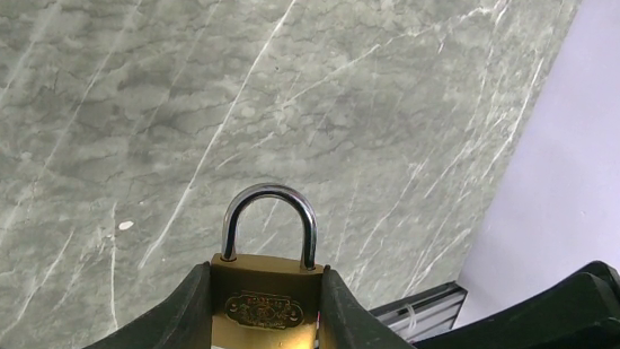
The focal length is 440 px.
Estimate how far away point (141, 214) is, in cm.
25.3
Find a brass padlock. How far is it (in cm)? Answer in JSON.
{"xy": [264, 297], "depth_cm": 14.3}
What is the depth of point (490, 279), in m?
0.666
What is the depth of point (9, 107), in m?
0.187
